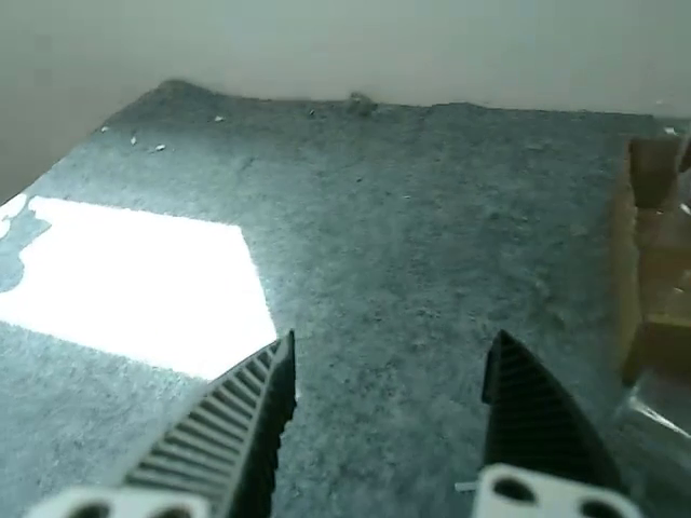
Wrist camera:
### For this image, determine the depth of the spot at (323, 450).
25.7cm

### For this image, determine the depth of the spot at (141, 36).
56.5cm

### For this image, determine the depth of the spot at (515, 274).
31.9cm

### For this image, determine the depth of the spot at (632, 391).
25.2cm

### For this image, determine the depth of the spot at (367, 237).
36.7cm

